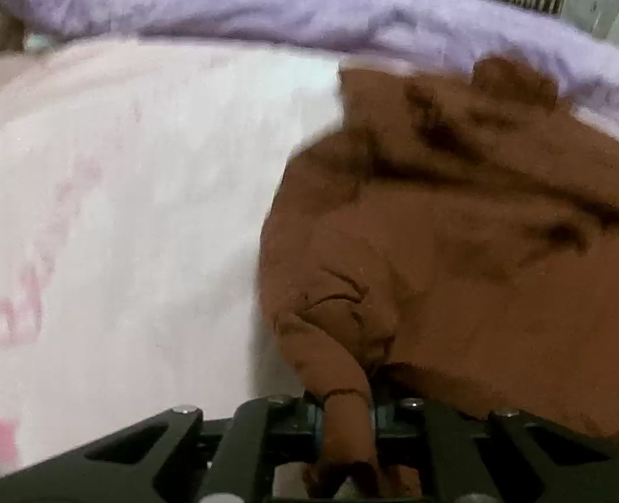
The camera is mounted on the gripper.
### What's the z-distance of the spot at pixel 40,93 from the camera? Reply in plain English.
About 0.429 m from the camera.

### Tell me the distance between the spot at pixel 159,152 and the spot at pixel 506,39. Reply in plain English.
About 0.612 m apart.

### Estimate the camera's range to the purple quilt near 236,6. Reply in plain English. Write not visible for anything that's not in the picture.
Estimated at 0.589 m.

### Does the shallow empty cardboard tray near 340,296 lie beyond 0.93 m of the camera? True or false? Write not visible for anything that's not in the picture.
not visible

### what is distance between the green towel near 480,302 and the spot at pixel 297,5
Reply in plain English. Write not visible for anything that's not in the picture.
not visible

